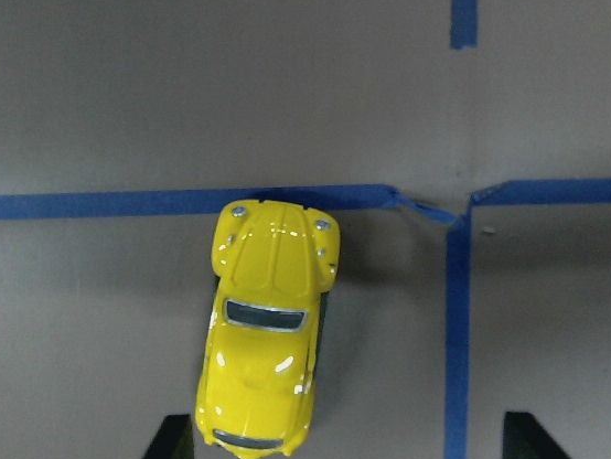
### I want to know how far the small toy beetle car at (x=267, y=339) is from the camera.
Looking through the camera, the small toy beetle car at (x=267, y=339) is about 18.3 cm away.

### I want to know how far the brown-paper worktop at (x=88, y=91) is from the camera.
Looking through the camera, the brown-paper worktop at (x=88, y=91) is about 20.5 cm away.

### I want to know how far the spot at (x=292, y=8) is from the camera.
Looking through the camera, the spot at (x=292, y=8) is about 19.9 cm away.

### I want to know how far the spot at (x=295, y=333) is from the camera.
Looking through the camera, the spot at (x=295, y=333) is about 18.4 cm away.

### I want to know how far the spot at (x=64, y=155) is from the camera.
Looking through the camera, the spot at (x=64, y=155) is about 21.0 cm away.

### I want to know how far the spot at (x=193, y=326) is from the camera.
Looking through the camera, the spot at (x=193, y=326) is about 22.2 cm away.

